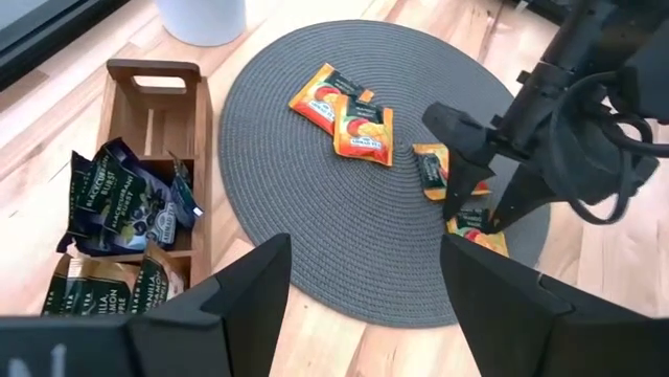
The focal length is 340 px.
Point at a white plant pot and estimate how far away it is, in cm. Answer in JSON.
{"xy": [205, 22], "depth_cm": 34.4}
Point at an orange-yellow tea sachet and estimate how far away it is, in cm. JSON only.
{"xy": [328, 84], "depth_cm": 37.7}
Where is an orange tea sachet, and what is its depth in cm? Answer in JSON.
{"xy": [431, 152], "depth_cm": 36.9}
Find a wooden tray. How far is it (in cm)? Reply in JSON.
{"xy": [159, 115], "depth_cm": 31.4}
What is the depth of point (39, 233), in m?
0.264
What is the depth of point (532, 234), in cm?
36.0
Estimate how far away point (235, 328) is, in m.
0.063
